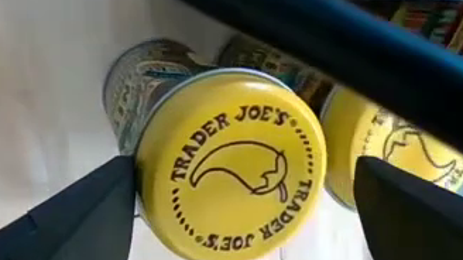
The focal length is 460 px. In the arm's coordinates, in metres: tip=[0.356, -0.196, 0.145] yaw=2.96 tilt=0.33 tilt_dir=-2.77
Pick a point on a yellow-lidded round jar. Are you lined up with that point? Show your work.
Yellow-lidded round jar: pixel (227, 184)
Spot straight below the gripper: (248, 175)
Gap right in the picture ≈ -0.005 m
Gap up in the picture ≈ -0.001 m
Picture right, in the arm's axes = (cos(yaw), sin(yaw)) = (cos(2.96), sin(2.96)) = (-0.984, 0.181)
Picture up, in the arm's axes = (-sin(yaw), cos(yaw)) = (-0.181, -0.984)
Move = gap right × picture right + gap up × picture up = -0.005 × (-0.984, 0.181) + (-0.001) × (-0.181, -0.984) = (0.005, 0.000) m
Goal = tip + move = (0.356, -0.196) + (0.005, 0.000) = (0.361, -0.196) m
Distance to move = √(0.005² + 0.000²) = 0.005 m
Lined up (within 0.02 m)? 0.005 < 0.02, so yes
